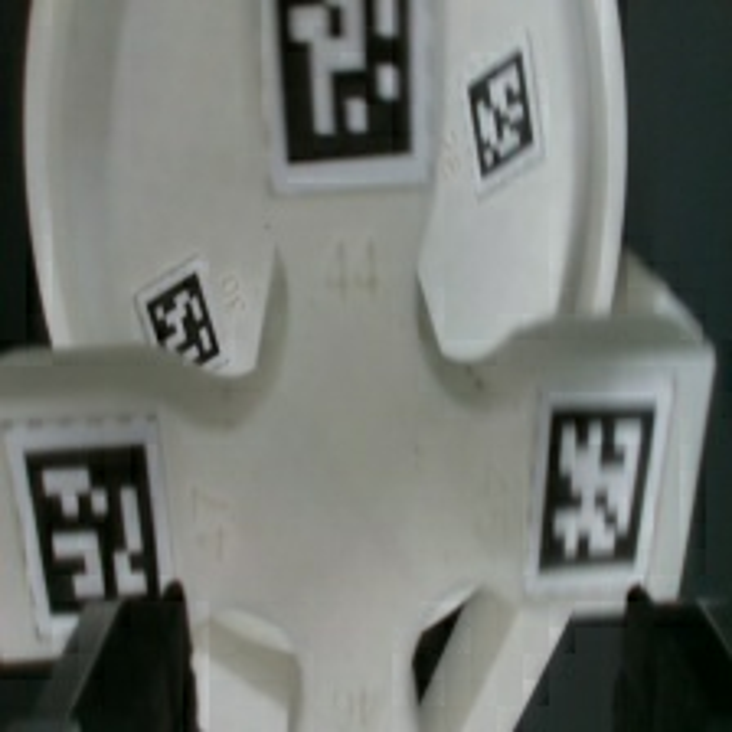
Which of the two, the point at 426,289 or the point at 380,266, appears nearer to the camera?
the point at 380,266

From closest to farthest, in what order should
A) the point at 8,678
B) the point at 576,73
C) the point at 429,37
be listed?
1. the point at 429,37
2. the point at 576,73
3. the point at 8,678

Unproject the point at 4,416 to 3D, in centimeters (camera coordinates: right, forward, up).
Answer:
(-6.0, 8.4, -0.5)

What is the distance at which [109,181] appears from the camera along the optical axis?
0.591 ft

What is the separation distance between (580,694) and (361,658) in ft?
0.661

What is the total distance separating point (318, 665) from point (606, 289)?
14.6 centimetres

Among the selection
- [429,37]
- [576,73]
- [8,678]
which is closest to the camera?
[429,37]

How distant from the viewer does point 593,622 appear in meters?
0.252

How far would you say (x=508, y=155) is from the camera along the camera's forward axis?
0.193 meters

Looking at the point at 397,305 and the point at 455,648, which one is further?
the point at 455,648

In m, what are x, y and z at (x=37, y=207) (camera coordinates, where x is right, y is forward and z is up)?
(-0.111, 0.172, 0.029)

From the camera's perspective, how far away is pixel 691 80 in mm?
197

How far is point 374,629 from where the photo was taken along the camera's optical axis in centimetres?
10.2

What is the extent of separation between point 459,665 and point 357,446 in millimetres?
165

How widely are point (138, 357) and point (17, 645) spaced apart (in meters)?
0.035

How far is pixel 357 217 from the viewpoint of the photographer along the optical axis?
0.084 meters

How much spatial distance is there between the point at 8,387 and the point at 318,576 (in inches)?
2.19

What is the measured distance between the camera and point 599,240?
19.5 cm

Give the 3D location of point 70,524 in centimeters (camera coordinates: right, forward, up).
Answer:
(-5.2, 8.9, -1.6)

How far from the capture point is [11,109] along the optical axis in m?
0.176

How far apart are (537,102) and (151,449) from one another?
15.3cm

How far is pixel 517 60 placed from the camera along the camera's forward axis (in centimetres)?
18.5

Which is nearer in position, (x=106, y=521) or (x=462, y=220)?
(x=106, y=521)
